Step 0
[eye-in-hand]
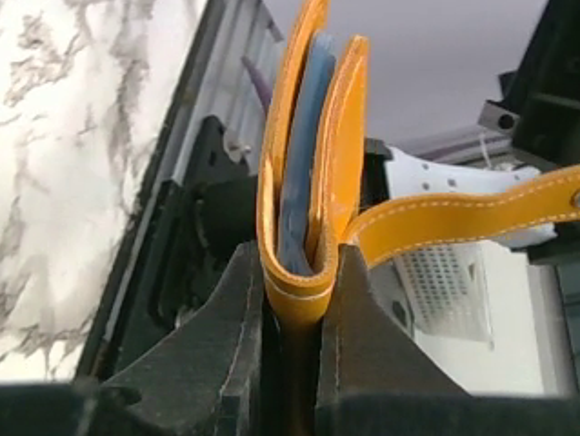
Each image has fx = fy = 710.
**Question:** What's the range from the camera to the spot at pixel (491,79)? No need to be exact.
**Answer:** The depth is 81 cm.

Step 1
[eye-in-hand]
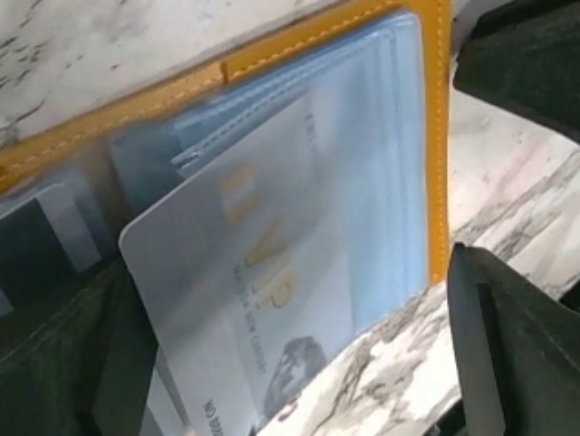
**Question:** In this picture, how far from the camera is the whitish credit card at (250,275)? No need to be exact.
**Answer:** 16 cm, roughly.

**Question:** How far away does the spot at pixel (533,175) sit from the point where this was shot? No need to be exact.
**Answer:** Depth: 23 cm.

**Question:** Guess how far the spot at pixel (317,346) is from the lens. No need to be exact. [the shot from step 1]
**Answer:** About 19 cm from the camera.

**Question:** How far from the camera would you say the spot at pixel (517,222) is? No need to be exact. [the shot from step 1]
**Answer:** I'd estimate 24 cm.

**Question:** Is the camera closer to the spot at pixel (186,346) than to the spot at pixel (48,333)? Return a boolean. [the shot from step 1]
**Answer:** false

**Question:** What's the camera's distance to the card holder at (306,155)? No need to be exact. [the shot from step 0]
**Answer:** 12 cm, roughly.

